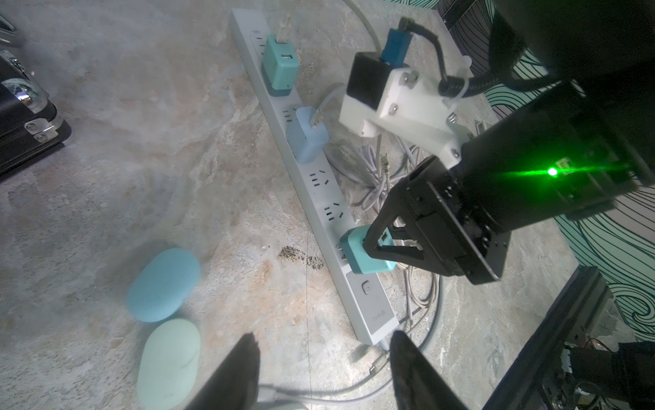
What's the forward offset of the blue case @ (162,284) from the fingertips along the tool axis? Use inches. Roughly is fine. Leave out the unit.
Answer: 3
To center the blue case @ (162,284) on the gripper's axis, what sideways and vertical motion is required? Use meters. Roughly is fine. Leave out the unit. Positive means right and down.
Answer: -0.14, 0.05
